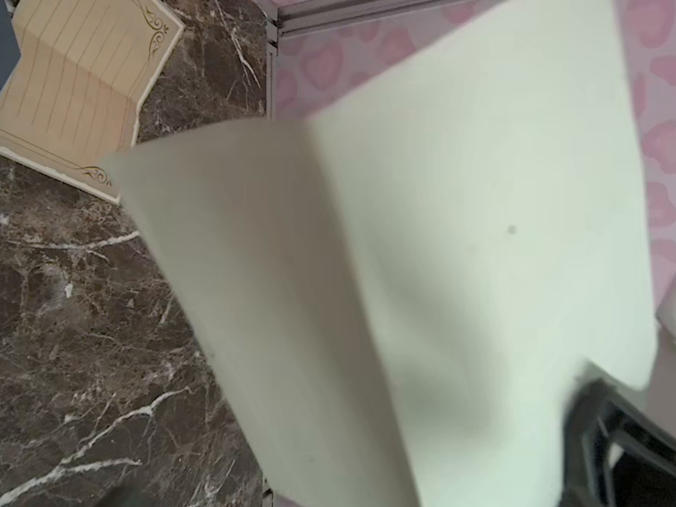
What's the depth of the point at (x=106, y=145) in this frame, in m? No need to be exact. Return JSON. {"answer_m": 0.47}
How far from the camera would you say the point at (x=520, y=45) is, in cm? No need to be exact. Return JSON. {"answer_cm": 8}
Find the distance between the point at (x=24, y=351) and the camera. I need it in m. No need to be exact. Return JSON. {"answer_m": 0.41}
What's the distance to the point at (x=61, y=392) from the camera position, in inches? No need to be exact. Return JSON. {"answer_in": 17}
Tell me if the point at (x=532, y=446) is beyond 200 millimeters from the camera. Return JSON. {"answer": false}
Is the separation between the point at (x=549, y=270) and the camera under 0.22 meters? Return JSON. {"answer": true}
